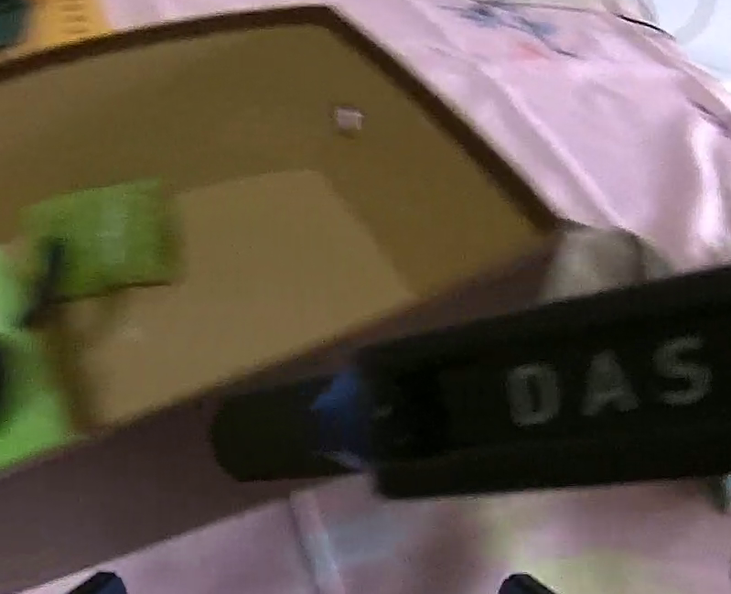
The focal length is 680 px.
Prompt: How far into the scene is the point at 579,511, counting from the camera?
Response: Approximately 27.3 cm.

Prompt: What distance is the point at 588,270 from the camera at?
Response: Depth: 30.7 cm.

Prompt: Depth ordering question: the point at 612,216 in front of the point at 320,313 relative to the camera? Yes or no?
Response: No

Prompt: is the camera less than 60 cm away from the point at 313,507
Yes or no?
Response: Yes

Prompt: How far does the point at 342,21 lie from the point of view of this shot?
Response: Looks like 33.1 cm.

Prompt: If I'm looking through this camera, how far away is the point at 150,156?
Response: About 35.0 cm from the camera.

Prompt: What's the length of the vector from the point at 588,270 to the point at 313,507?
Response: I'd say 16.4 cm.

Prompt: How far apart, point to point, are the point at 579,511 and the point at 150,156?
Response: Approximately 27.6 cm.

